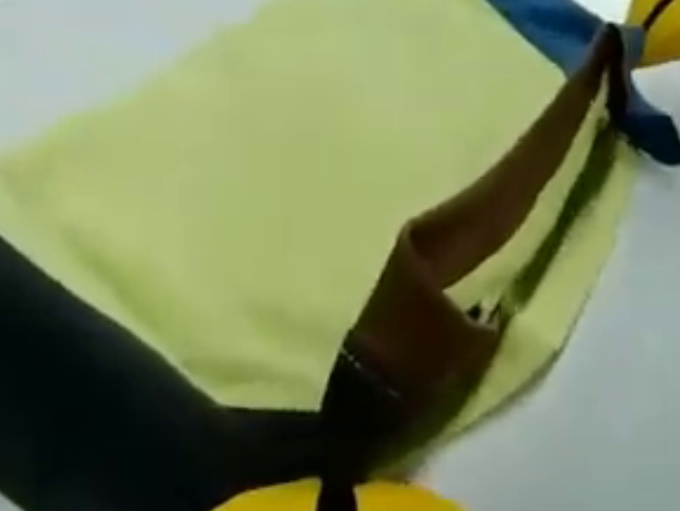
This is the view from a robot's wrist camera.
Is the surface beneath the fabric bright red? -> No, the surface is pale, close to white or light grey.
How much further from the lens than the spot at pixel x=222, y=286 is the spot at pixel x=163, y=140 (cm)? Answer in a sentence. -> The spot at pixel x=163, y=140 is farther by 3.6 cm.
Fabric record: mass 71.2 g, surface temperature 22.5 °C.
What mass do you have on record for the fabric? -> The recorded mass of the fabric is 71.2 g.
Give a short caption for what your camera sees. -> Multicoloured fabric on a white surface
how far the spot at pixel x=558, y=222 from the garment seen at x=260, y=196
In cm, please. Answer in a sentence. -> The distance is about 11.2 cm.
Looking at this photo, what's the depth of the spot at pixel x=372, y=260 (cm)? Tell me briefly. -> 16.7 cm from the camera.
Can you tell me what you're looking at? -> I see a piece of cloth with yellow-green, dark, brown and blue sections lying on a pale surface, with yellow gripper parts at the edges of the view.
